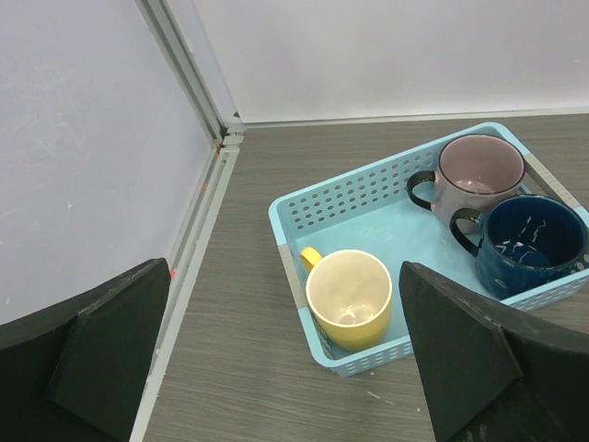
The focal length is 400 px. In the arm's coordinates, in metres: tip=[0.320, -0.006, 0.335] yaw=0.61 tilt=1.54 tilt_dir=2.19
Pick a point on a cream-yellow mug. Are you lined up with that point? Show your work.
Cream-yellow mug: at (348, 283)
Spot straight below the gripper: (353, 432)
Offset right in the picture ≈ 0.014 m
Offset up in the picture ≈ 0.125 m
Picture right, in the arm's axes = (cos(yaw), sin(yaw)) = (cos(0.61), sin(0.61)) = (0.820, 0.573)
Picture up, in the arm's axes = (-sin(yaw), cos(yaw)) = (-0.573, 0.820)
Move = offset right · picture right + offset up · picture up = 0.014 · (0.820, 0.573) + 0.125 · (-0.573, 0.820) = (-0.060, 0.111) m
Target = tip + move = (0.320, -0.006) + (-0.060, 0.111) = (0.260, 0.105) m
Length of the move = √((-0.060)² + 0.111²) = 0.126 m
Lined up (within 0.02 m)? 0.126 ≥ 0.02, so no
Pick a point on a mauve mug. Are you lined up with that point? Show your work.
Mauve mug: at (478, 174)
Spot straight below the gripper: (353, 432)
Offset right in the picture ≈ 0.180 m
Offset up in the picture ≈ 0.258 m
Picture right, in the arm's axes = (cos(yaw), sin(yaw)) = (cos(0.61), sin(0.61)) = (0.820, 0.573)
Picture up, in the arm's axes = (-sin(yaw), cos(yaw)) = (-0.573, 0.820)
Move = offset right · picture right + offset up · picture up = 0.180 · (0.820, 0.573) + 0.258 · (-0.573, 0.820) = (0.000, 0.315) m
Target = tip + move = (0.320, -0.006) + (0.000, 0.315) = (0.320, 0.309) m
Length of the move = √(0.000² + 0.315²) = 0.315 m
Lined up (within 0.02 m)? 0.315 ≥ 0.02, so no
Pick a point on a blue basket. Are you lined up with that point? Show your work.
Blue basket: at (353, 212)
Spot straight below the gripper: (353, 432)
Offset right in the picture ≈ 0.029 m
Offset up in the picture ≈ 0.258 m
Picture right, in the arm's axes = (cos(yaw), sin(yaw)) = (cos(0.61), sin(0.61)) = (0.820, 0.573)
Picture up, in the arm's axes = (-sin(yaw), cos(yaw)) = (-0.573, 0.820)
Move = offset right · picture right + offset up · picture up = 0.029 · (0.820, 0.573) + 0.258 · (-0.573, 0.820) = (-0.124, 0.228) m
Target = tip + move = (0.320, -0.006) + (-0.124, 0.228) = (0.196, 0.222) m
Length of the move = √((-0.124)² + 0.228²) = 0.260 m
Lined up (within 0.02 m)? 0.260 ≥ 0.02, so no
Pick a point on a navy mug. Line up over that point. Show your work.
Navy mug: at (526, 253)
Spot straight below the gripper: (353, 432)
Offset right in the picture ≈ 0.213 m
Offset up in the picture ≈ 0.167 m
Picture right, in the arm's axes = (cos(yaw), sin(yaw)) = (cos(0.61), sin(0.61)) = (0.820, 0.573)
Picture up, in the arm's axes = (-sin(yaw), cos(yaw)) = (-0.573, 0.820)
Move = offset right · picture right + offset up · picture up = 0.213 · (0.820, 0.573) + 0.167 · (-0.573, 0.820) = (0.079, 0.259) m
Target = tip + move = (0.320, -0.006) + (0.079, 0.259) = (0.399, 0.253) m
Length of the move = √(0.079² + 0.259²) = 0.271 m
Lined up already (within 0.02 m)? 0.271 ≥ 0.02, so no
